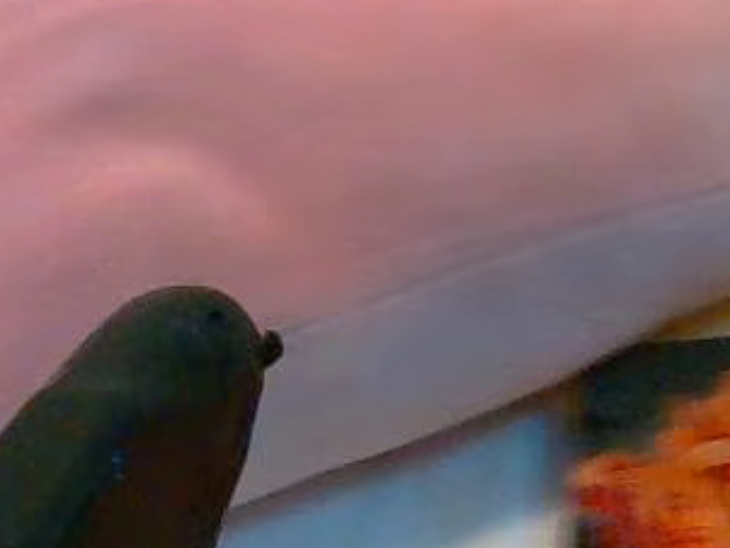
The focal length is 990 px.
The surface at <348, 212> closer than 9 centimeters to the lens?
no
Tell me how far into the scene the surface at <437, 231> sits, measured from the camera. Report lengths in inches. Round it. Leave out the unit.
9
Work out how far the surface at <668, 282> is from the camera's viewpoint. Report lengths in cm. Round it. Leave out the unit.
27
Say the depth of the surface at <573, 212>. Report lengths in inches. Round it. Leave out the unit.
10
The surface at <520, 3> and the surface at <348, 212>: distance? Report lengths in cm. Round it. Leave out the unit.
7
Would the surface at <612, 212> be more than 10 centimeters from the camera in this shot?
yes
